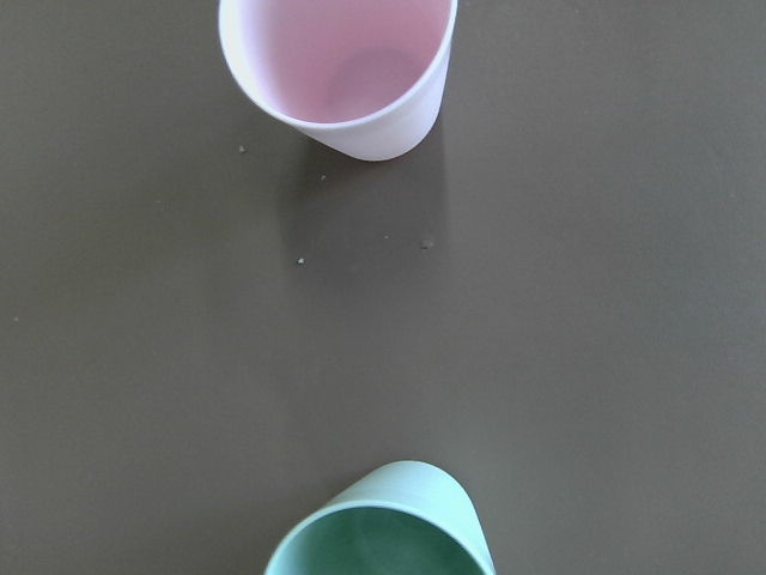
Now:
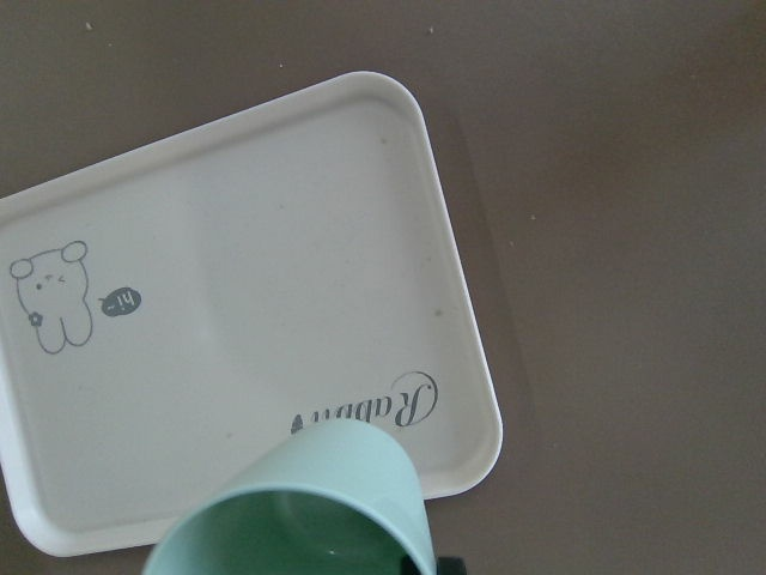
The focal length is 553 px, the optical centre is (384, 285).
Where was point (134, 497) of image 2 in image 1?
out of view
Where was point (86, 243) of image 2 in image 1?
out of view
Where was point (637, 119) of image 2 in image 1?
[109, 235]
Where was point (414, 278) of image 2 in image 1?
out of view
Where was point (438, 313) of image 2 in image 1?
out of view
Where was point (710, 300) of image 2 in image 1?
[153, 418]
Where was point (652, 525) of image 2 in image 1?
out of view
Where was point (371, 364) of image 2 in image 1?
out of view
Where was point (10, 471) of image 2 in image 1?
out of view
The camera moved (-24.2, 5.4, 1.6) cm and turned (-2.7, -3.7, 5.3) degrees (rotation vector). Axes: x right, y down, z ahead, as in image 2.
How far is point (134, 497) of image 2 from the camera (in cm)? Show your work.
In image 1: out of view, so can't triangulate
Depth by eye: about 33.5 cm
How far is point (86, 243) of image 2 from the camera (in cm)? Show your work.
In image 1: out of view, so can't triangulate
Depth by eye: about 33.7 cm
